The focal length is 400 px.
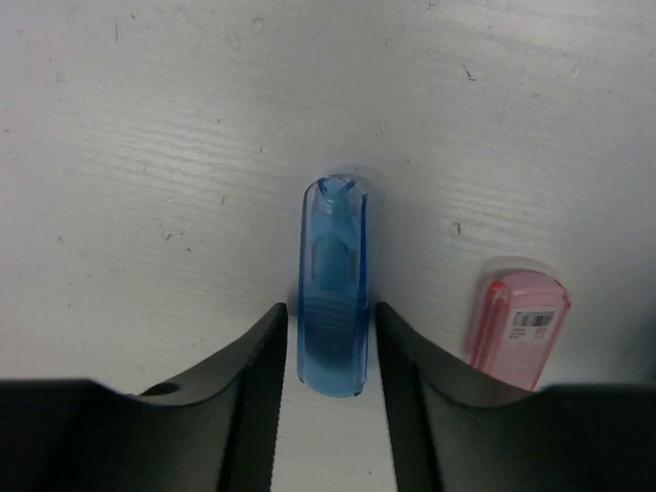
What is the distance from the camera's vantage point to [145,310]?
6.34 inches

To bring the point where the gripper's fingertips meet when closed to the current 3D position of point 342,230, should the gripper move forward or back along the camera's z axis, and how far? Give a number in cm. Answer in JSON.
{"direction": "back", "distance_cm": 2.7}

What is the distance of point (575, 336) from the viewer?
147 mm

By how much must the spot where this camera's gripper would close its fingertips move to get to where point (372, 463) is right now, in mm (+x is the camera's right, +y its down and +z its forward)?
(19, 83, 42)

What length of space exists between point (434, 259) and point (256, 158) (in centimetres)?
6.8

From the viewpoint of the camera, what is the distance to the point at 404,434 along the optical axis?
0.09m

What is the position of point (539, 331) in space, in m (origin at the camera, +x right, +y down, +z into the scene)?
(0.070, 0.027, 0.137)

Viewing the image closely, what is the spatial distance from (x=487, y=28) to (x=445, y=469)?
0.10m

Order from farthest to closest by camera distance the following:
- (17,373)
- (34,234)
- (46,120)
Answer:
(17,373) → (34,234) → (46,120)

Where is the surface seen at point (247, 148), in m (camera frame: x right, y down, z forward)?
(-0.028, -0.033, 0.126)

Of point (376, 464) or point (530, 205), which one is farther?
point (376, 464)

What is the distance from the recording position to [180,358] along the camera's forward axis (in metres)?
0.17

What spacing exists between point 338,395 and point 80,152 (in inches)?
4.83

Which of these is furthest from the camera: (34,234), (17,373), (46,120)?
(17,373)

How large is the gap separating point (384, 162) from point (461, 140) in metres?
0.02

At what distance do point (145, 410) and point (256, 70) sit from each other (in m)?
0.10

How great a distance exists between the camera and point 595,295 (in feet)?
0.45

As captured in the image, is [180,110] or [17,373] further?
[17,373]

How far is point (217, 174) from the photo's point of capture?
131 millimetres

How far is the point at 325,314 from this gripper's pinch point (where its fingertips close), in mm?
16

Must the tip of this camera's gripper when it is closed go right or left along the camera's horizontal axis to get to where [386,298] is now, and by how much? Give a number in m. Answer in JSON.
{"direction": "right", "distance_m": 0.020}

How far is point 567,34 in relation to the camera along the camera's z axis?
10.4 centimetres

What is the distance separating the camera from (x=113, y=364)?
17.8 centimetres

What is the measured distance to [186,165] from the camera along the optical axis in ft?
0.43

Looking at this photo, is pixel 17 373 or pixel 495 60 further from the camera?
pixel 17 373

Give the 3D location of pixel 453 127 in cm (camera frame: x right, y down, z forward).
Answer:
(3.4, -3.6, 11.7)

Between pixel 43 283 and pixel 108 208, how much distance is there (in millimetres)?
50
